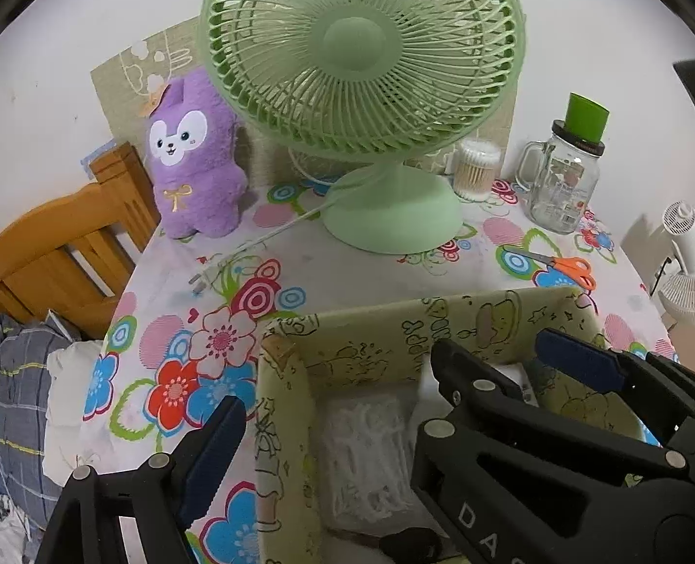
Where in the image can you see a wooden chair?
[64,251]

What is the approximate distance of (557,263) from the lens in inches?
11.59

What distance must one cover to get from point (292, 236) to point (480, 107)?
0.245m

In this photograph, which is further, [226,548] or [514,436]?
[226,548]

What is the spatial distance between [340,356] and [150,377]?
206 mm

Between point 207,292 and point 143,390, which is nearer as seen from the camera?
point 143,390

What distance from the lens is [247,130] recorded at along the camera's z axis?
0.368m

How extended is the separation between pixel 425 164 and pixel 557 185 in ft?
0.651

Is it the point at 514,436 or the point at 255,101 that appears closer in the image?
the point at 514,436

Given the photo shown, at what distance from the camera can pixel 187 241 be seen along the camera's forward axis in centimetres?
36.6

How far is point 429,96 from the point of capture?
16.0 centimetres

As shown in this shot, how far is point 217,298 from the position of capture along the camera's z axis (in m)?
0.293

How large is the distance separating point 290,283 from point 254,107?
172 mm

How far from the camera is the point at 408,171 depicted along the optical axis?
38.5cm

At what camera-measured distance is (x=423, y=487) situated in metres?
0.058

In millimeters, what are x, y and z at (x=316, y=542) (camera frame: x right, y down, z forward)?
(-17, 137, 115)

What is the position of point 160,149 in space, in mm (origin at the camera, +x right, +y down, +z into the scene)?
(-224, -170, 288)

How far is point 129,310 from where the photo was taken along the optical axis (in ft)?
0.964
